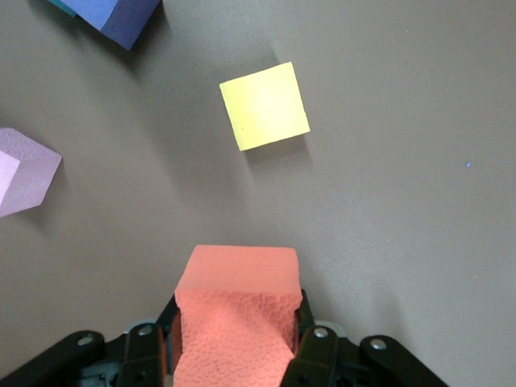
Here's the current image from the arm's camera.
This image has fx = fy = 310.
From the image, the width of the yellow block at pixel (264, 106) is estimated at 63 millimeters.
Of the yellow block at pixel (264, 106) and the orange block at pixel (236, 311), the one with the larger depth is the yellow block.
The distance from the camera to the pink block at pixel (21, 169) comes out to 286 millimeters.
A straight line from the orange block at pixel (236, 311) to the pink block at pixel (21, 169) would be 271 millimeters long.
